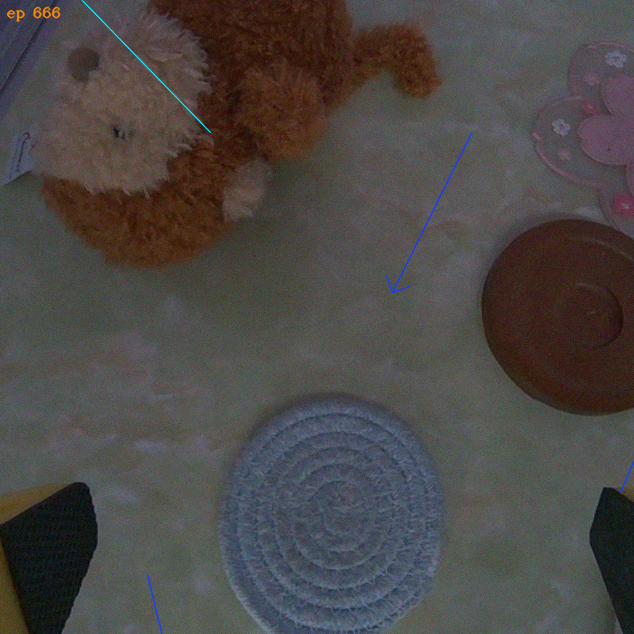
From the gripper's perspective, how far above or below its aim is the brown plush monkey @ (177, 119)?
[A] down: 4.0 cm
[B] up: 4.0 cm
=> [B]
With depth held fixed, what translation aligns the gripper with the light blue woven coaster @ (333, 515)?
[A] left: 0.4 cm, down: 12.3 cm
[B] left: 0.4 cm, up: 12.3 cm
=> [A]
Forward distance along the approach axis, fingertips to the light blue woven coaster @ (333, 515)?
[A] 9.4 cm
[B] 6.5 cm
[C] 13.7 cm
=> [A]
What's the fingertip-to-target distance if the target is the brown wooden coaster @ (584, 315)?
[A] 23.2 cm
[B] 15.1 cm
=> [A]
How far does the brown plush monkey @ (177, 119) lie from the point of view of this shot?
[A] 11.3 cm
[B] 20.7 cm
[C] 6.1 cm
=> [B]
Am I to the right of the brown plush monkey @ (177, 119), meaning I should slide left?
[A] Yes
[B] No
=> [A]
